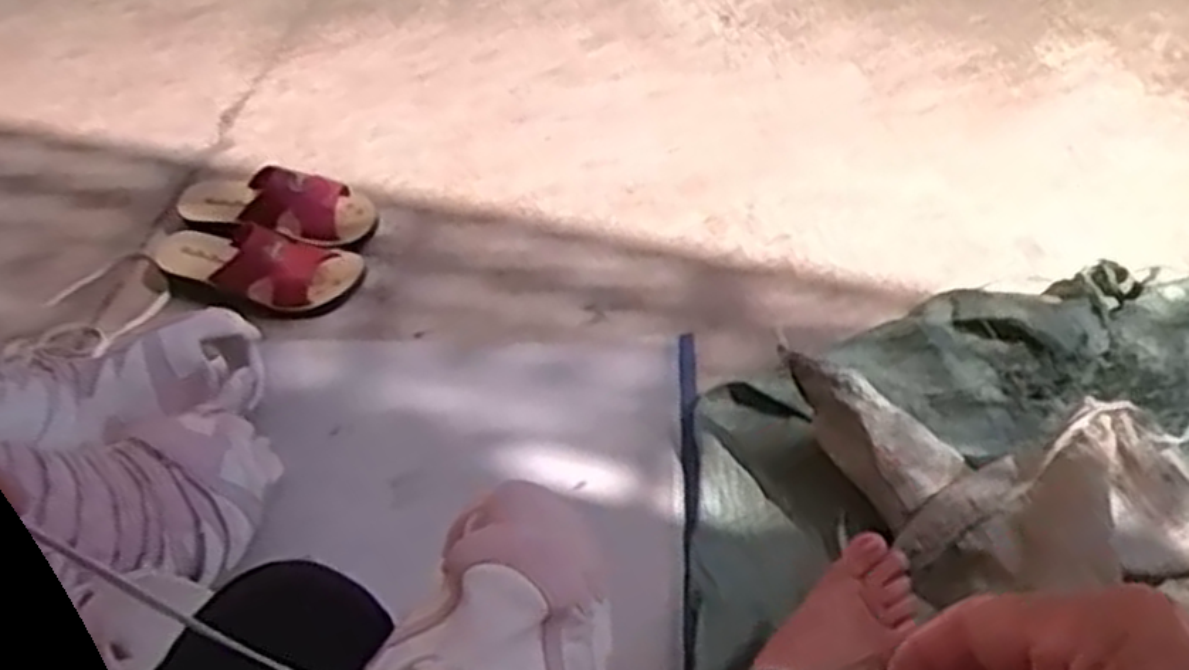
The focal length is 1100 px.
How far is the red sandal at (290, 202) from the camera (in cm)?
120.6
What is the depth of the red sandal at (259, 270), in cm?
115.8
